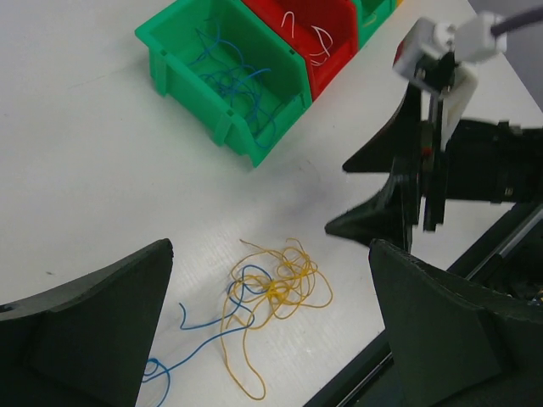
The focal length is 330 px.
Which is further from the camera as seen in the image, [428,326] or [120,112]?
[120,112]

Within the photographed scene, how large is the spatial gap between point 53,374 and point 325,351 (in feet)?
1.210

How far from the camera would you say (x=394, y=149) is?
12.67 inches

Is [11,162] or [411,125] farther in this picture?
[11,162]

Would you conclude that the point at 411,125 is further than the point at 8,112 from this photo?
No

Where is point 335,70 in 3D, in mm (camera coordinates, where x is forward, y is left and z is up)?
(450, -84, 188)

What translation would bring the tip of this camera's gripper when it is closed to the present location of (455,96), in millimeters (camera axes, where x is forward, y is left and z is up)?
(59, -117, 88)

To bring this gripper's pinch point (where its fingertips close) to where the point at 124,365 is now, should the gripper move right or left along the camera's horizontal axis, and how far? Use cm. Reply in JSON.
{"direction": "left", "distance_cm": 4.4}

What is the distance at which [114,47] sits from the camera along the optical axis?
1.295ft

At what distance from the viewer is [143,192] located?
0.369 meters

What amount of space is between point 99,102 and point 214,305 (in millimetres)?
264

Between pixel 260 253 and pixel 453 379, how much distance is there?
1.056 ft

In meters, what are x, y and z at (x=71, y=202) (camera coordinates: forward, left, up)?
(0.344, 0.211, 0.007)

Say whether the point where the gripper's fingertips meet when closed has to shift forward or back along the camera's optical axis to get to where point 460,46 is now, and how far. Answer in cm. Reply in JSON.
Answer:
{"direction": "forward", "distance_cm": 4.4}

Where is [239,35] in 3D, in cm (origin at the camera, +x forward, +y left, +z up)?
(40.2, 4.1, 21.1)

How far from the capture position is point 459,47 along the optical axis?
0.194 m

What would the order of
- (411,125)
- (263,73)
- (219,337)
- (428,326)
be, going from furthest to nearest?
(263,73)
(219,337)
(411,125)
(428,326)

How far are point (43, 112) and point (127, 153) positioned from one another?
3.74 inches

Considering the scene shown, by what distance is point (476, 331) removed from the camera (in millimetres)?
70

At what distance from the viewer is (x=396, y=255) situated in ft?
0.389

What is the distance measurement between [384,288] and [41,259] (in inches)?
13.26

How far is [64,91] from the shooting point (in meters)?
0.366

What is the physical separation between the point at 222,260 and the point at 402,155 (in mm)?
222

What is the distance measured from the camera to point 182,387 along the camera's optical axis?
1.116ft

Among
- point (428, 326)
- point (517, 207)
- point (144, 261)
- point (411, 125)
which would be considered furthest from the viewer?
point (517, 207)

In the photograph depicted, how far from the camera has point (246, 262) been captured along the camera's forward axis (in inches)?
15.27

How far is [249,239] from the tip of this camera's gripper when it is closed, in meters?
0.248
